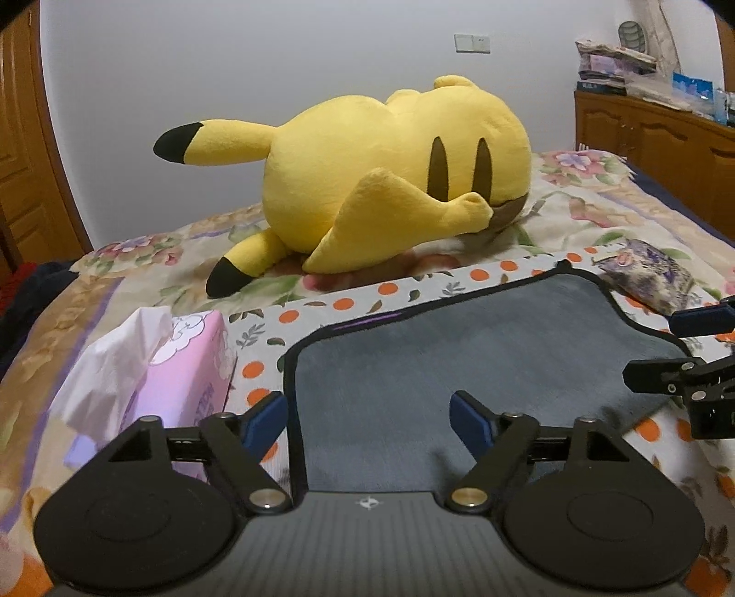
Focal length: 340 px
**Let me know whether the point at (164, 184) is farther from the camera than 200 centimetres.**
no

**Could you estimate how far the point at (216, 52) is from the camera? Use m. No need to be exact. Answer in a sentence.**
The point at (216, 52) is at a depth of 0.99 metres.

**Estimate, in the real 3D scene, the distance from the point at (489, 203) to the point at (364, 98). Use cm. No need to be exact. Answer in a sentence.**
The point at (489, 203) and the point at (364, 98) are 23 centimetres apart.

